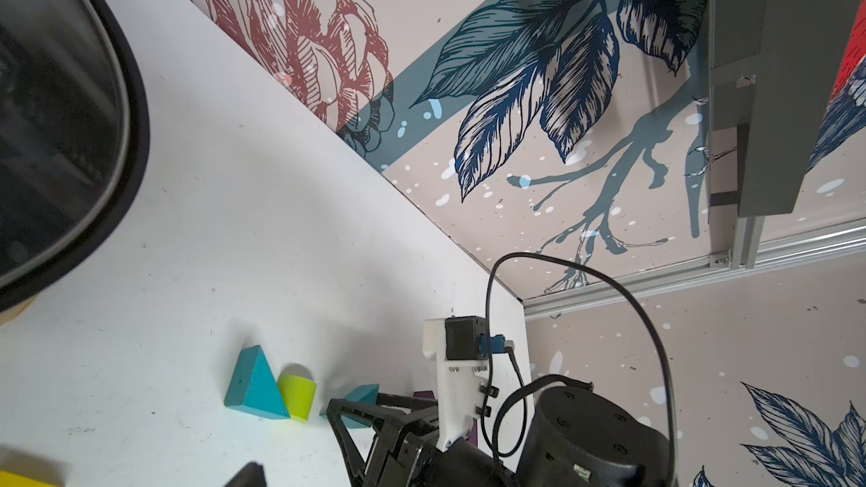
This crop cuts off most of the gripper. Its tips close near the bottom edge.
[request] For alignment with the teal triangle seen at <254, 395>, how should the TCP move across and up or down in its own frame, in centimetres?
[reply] left by 11 cm, then down by 8 cm
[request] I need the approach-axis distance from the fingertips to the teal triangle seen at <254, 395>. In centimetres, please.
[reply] ~11 cm
